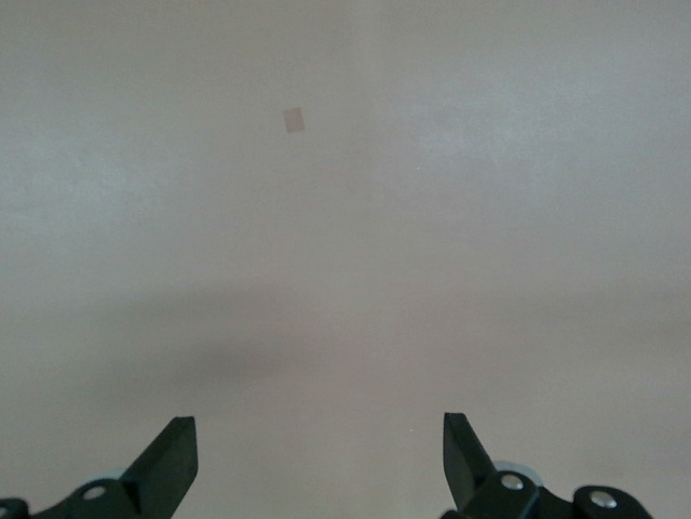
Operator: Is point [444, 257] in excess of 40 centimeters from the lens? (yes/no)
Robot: yes
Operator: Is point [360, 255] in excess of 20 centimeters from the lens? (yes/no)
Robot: yes
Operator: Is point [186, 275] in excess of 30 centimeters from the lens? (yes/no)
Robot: yes
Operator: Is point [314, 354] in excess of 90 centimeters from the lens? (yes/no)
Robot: no
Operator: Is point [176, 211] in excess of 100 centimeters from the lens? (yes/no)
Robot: no
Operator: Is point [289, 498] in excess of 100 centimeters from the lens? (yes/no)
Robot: no
